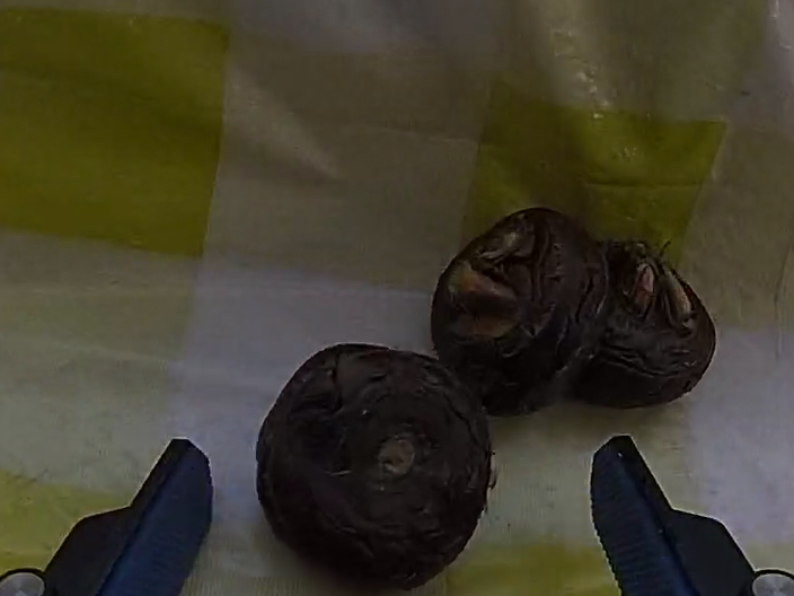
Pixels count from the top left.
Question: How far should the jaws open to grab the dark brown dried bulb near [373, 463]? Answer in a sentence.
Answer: My estimate is 1.5 inches.

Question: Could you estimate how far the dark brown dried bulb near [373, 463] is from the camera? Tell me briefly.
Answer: Somewhere near 4.3 inches.

